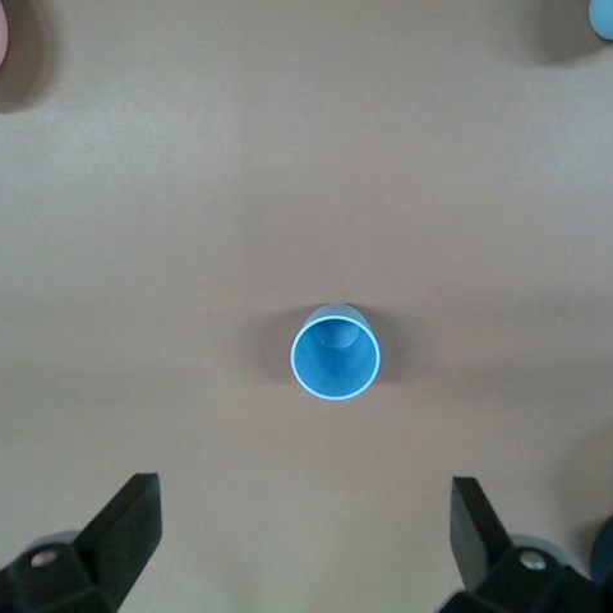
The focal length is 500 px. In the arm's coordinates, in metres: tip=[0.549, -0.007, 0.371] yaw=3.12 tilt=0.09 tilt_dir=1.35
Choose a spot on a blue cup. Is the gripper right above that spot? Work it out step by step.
Blue cup: pixel (335, 348)
Spot straight below the gripper: (333, 308)
Offset right in the image ~ -0.001 m
Offset up in the image ~ -0.059 m
Image right, in the arm's axes = (cos(yaw), sin(yaw)) = (cos(3.12), sin(3.12)) = (-1.000, 0.022)
Image up, in the arm's axes = (-sin(yaw), cos(yaw)) = (-0.022, -1.000)
Move = offset right * image right + offset up * image up = -0.001 * (-1.000, 0.022) + (-0.059) * (-0.022, -1.000) = (0.002, 0.059) m
New position = tip + move = (0.549, -0.007) + (0.002, 0.059) = (0.551, 0.052) m
Distance to move = sqrt(0.002**2 + 0.059**2) = 0.059 m
Lined up (within 0.02 m)? 0.059 >= 0.02, so no
